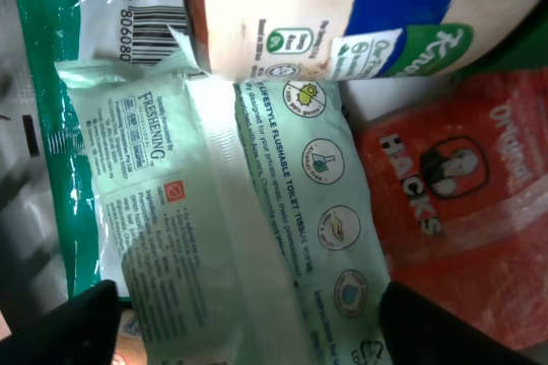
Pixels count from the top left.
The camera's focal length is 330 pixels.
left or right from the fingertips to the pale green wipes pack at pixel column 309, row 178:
right
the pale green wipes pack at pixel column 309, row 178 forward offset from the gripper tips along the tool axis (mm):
8
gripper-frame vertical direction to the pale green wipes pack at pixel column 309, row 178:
up
